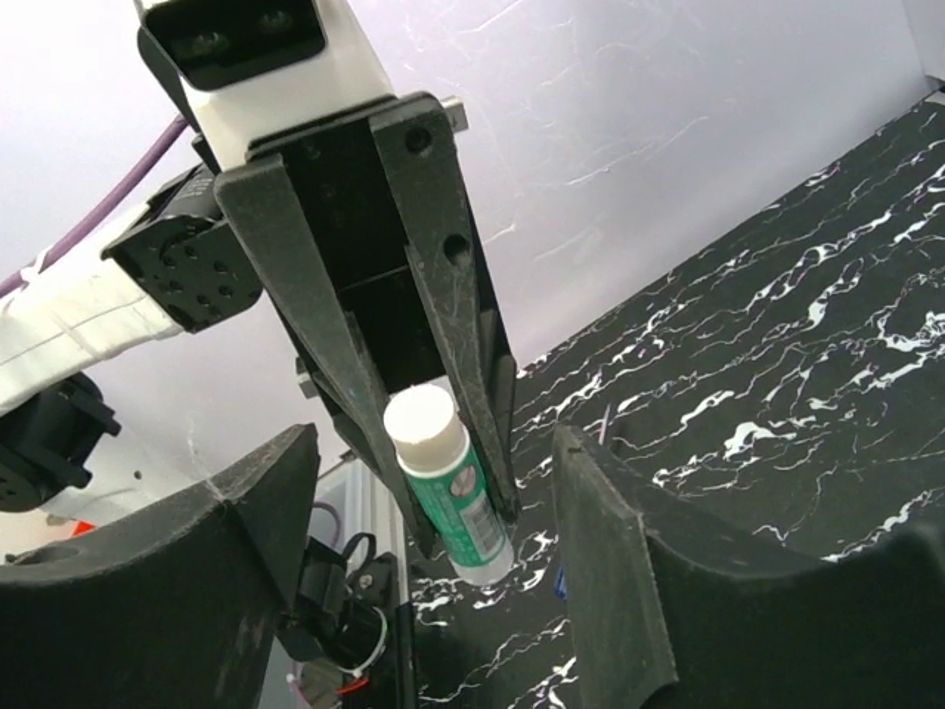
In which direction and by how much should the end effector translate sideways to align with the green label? Right by 5 mm
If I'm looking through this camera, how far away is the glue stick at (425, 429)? Roughly 155 mm
